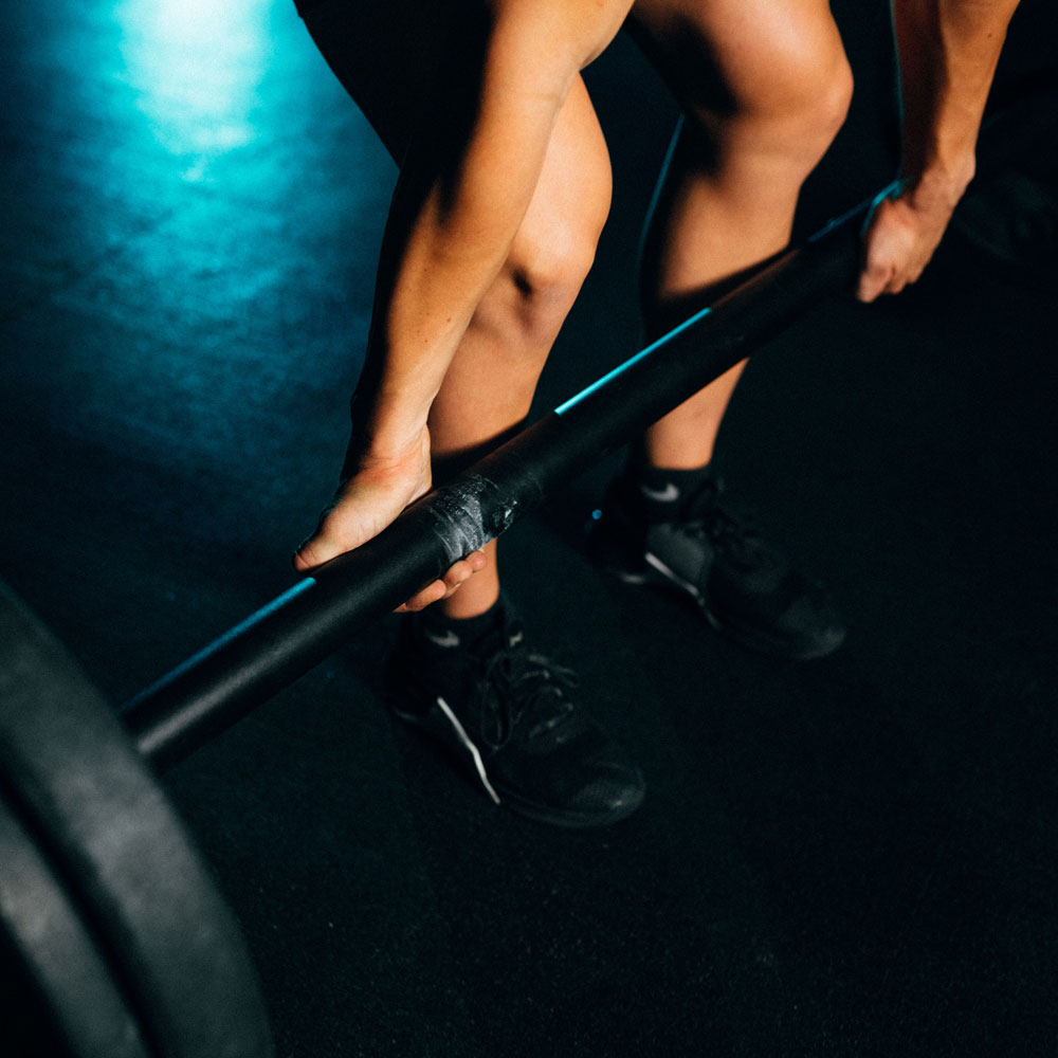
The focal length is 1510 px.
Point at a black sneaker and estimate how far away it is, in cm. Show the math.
Location: (510, 721)
Endpoints: (402, 627), (624, 816)
Size in the image = √((624 - 402)² + (816 - 627)²) = 292 px
Real size ≈ 26.0 cm
Depth = focal length · real size / size in the image = 1510 · 26.0 / 292 = 134.5 cm
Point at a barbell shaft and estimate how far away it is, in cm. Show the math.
Location: (482, 503)
Endpoints: (139, 741), (890, 190)
Size in the image = √((890 - 139)² + (741 - 190)²) = 931 px
Real size ≈ 67.6 cm
Depth = focal length · real size / size in the image = 1510 · 67.6 / 931 = 109.6 cm
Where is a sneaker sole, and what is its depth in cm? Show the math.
Location: (477, 771)
Endpoints: (390, 708), (610, 824)
Size in the image = √((610 - 390)² + (824 - 708)²) = 249 px
Real size ≈ 22.1 cm
Depth = focal length · real size / size in the image = 1510 · 22.1 / 249 = 134.0 cm
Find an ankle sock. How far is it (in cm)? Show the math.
Location: (458, 626)
Endpoints: (421, 630), (498, 622)
Size in the image = √((498 - 421)² + (630 - 622)²) = 77 px
Real size ≈ 6.9 cm
Depth = focal length · real size / size in the image = 1510 · 6.9 / 77 = 135.3 cm
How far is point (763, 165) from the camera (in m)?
1.285
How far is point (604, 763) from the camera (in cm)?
133.9
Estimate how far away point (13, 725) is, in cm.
84.3
